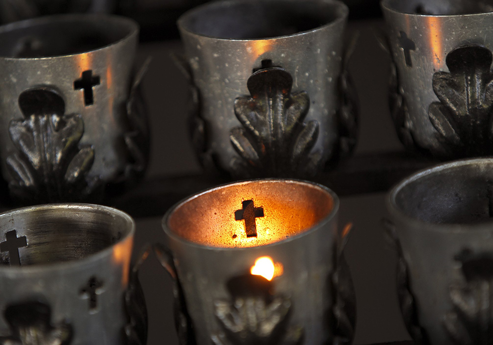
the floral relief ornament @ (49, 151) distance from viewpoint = 42.9 cm
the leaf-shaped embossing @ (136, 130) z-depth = 44.8 cm
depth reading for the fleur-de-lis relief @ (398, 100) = 44.5 cm
